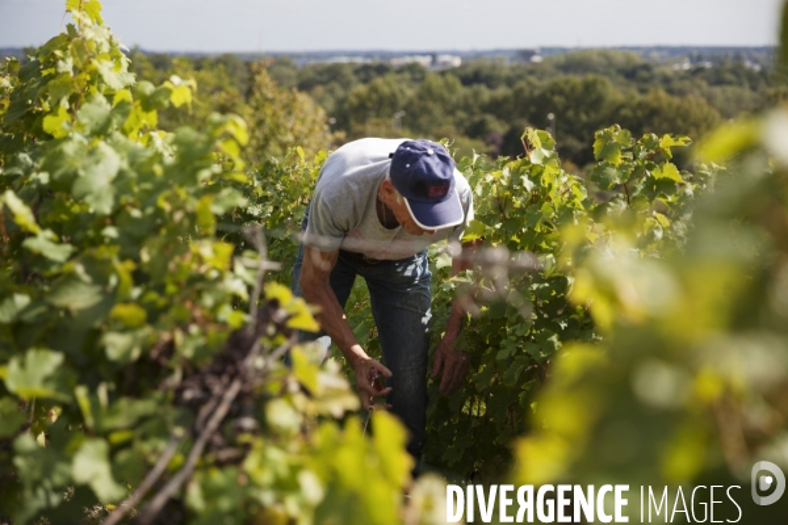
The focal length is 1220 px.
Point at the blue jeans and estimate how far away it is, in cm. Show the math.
Pixel: (393, 326)
Edges: (361, 255), (419, 457)
Apparent size = √((419 − 361)² + (457 − 255)²) = 210 px
Physical size ≈ 61.8 cm
Depth = focal length × physical size / apparent size = 1220 × 61.8 / 210 = 359.0 cm
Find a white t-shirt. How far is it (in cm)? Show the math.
Pixel: (359, 205)
Edges: (314, 193), (465, 227)
Apparent size = √((465 − 314)² + (227 − 193)²) = 155 px
Physical size ≈ 43.0 cm
Depth = focal length × physical size / apparent size = 1220 × 43.0 / 155 = 338.5 cm
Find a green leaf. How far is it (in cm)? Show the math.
Pixel: (99, 179)
Edges: (93, 209), (104, 142)
Apparent size = √((104 − 93)² + (209 − 142)²) = 68 px
Physical size ≈ 12.7 cm
Depth = focal length × physical size / apparent size = 1220 × 12.7 / 68 = 227.9 cm
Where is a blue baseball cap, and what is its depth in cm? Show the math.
Pixel: (427, 184)
Edges: (407, 141), (445, 227)
Apparent size = √((445 − 407)² + (227 − 141)²) = 94 px
Physical size ≈ 24.7 cm
Depth = focal length × physical size / apparent size = 1220 × 24.7 / 94 = 320.6 cm
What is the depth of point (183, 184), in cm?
225.6
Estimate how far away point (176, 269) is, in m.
2.22
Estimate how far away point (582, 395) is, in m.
1.85
